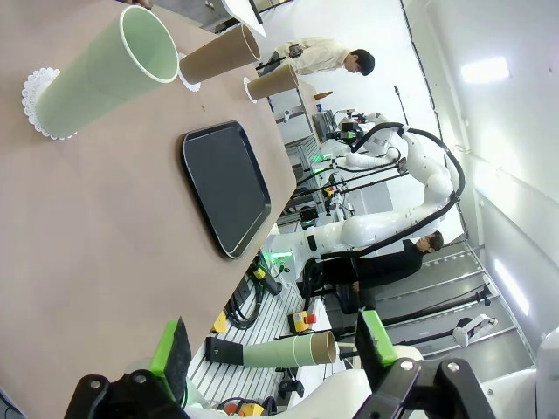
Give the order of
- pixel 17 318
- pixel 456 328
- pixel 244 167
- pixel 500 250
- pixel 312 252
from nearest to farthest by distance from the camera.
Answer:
pixel 17 318 < pixel 244 167 < pixel 312 252 < pixel 456 328 < pixel 500 250

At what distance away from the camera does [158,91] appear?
514 mm

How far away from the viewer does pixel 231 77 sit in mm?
882

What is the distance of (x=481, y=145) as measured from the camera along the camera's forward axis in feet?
9.837

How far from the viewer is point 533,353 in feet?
7.027

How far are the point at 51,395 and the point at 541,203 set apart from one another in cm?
317.9

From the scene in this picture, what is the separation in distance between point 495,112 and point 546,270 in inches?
62.83

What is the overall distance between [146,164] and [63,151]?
0.153m

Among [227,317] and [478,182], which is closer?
[227,317]

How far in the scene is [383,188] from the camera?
2.432 m

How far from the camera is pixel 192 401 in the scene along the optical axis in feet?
1.811

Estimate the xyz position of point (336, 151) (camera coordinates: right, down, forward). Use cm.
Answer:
(43.7, -48.5, 239.0)

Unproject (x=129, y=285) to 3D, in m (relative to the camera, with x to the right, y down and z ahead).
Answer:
(-0.186, 0.089, 0.357)

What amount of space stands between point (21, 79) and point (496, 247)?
4166 mm

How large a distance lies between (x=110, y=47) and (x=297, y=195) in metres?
2.284

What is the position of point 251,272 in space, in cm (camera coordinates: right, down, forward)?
(-8.8, 18.3, 98.5)

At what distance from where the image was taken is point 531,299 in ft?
7.996

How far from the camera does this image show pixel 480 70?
2.456m

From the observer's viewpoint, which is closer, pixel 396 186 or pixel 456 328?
pixel 456 328

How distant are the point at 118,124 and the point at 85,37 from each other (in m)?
0.149

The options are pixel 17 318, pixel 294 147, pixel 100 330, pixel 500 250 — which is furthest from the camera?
pixel 500 250

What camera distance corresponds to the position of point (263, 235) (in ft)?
2.597
